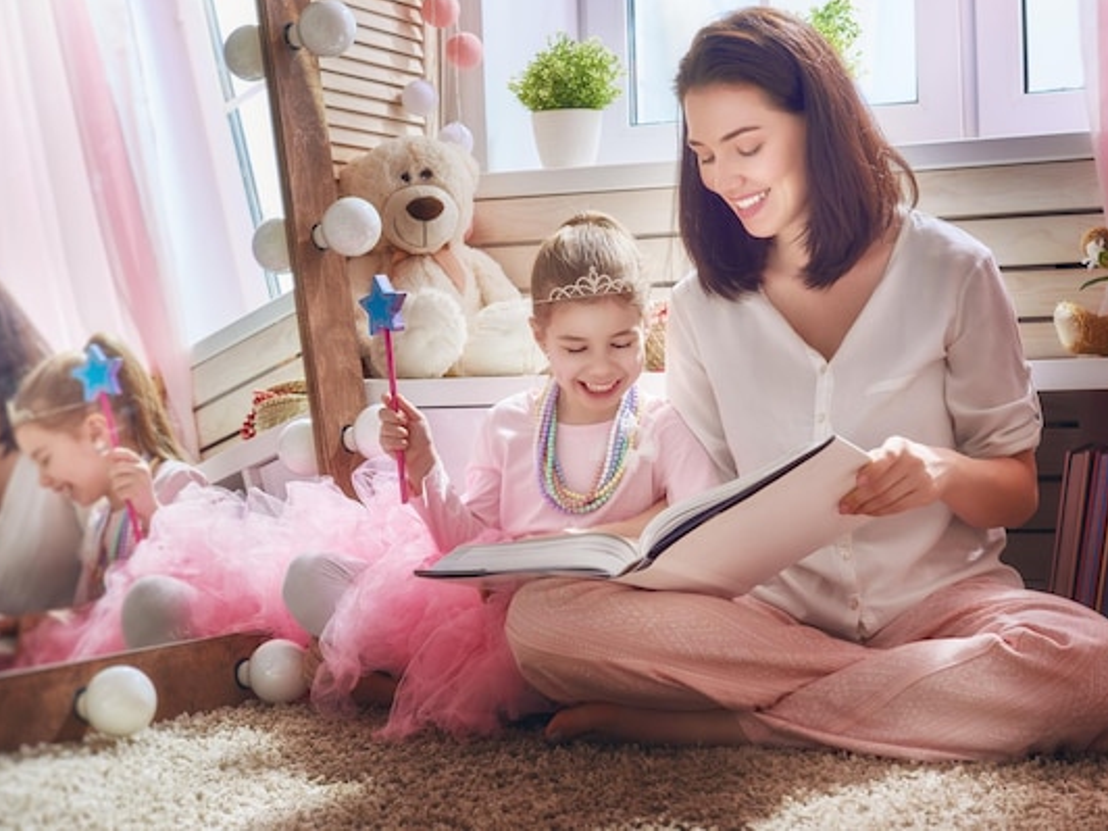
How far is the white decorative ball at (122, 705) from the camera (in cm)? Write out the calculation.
Edges: (76, 701), (158, 701)
Real size ≈ 7.8 cm
Size in the image = 158 - 76 = 82 px
Focal length ≈ 1450 px
Depth = focal length · real size / size in the image = 1450 · 7.8 / 82 = 137.9 cm
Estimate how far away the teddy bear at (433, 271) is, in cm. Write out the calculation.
Edges: (384, 141), (471, 376)
Real size ≈ 36.6 cm
Size in the image = √((471 - 384)² + (376 - 141)²) = 251 px
Depth = focal length · real size / size in the image = 1450 · 36.6 / 251 = 211.4 cm
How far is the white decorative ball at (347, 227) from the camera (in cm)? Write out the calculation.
Edges: (312, 230), (382, 230)
Real size ≈ 9.0 cm
Size in the image = 382 - 312 = 70 px
Depth = focal length · real size / size in the image = 1450 · 9.0 / 70 = 186.4 cm
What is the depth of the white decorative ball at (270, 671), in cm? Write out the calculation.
Edges: (238, 672), (309, 672)
Real size ≈ 8.0 cm
Size in the image = 309 - 238 = 71 px
Depth = focal length · real size / size in the image = 1450 · 8.0 / 71 = 163.4 cm
